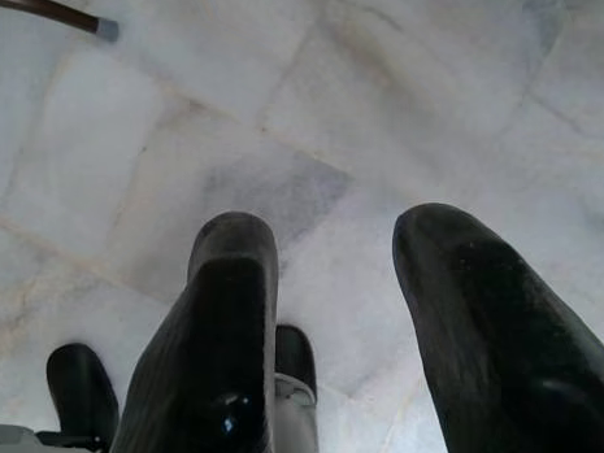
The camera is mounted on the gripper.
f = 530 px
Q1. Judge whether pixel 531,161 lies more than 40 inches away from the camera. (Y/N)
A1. N

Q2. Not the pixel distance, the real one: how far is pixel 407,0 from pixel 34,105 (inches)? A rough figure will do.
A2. 20 inches

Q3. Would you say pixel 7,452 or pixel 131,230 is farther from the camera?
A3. pixel 131,230

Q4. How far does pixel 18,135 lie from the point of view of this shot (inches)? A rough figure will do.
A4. 26 inches

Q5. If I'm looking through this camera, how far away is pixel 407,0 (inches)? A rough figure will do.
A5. 27 inches

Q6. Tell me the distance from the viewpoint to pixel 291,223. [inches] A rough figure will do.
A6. 25 inches

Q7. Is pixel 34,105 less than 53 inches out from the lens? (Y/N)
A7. Y

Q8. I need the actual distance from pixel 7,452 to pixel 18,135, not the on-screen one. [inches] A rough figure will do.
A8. 17 inches

